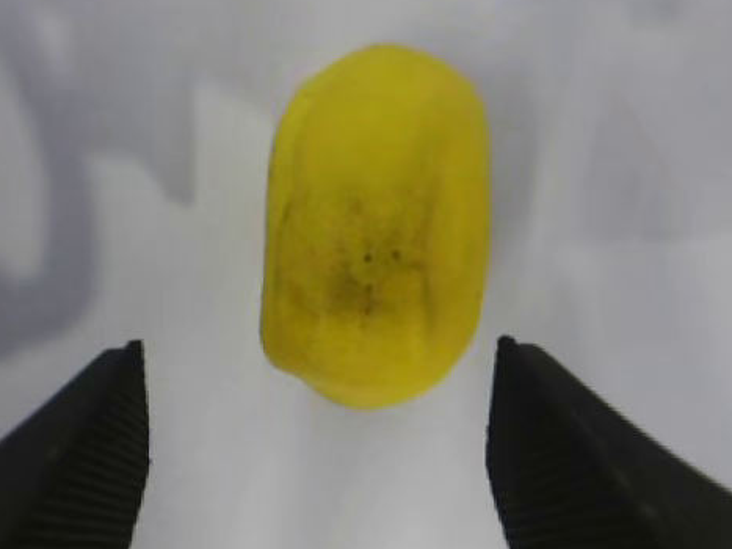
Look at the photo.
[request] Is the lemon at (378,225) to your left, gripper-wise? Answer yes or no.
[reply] no
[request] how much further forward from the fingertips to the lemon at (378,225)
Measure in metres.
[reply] 0.021 m
